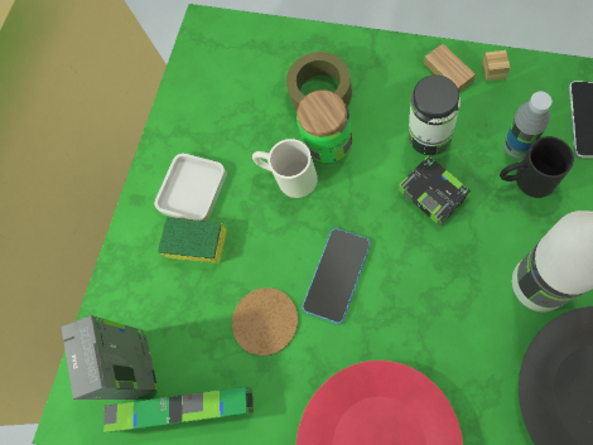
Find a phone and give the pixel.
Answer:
(592,120)

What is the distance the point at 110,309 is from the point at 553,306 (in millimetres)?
675

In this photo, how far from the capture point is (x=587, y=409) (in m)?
0.815

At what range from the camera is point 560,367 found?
83.6 cm

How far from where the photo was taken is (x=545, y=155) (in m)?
0.904

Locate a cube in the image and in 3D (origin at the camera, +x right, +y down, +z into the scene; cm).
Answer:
(496,64), at (34.3, -27.2, 95.4)

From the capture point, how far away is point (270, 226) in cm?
97.0

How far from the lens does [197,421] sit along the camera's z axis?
900 mm

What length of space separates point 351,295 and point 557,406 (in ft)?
1.104

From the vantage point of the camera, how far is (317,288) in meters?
0.920

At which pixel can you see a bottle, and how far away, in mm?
[528, 125], 832 mm

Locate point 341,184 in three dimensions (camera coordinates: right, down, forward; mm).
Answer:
(75, -64, 972)

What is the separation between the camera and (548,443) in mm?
800

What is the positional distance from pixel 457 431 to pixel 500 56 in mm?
609

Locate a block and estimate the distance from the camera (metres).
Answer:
[449,67], 0.979 metres

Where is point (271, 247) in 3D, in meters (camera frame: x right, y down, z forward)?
(-0.038, 0.039, 0.959)

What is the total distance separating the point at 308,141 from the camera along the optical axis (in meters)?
0.921
